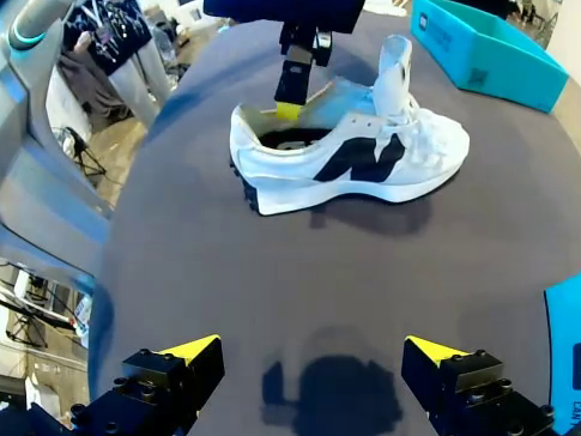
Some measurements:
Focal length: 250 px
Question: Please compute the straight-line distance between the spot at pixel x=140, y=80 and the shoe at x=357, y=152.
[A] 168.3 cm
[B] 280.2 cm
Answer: [A] 168.3 cm

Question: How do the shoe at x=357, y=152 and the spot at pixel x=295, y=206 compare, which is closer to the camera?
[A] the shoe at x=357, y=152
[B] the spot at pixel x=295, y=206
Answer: [A] the shoe at x=357, y=152

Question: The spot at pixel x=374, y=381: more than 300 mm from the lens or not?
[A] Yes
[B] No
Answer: [B] No

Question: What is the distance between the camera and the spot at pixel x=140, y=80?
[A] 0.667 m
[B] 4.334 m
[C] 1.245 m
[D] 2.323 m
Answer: [C] 1.245 m

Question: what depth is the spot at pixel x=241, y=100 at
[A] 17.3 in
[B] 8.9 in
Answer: [A] 17.3 in

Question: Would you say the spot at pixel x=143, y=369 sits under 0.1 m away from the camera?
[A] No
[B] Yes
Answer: [B] Yes

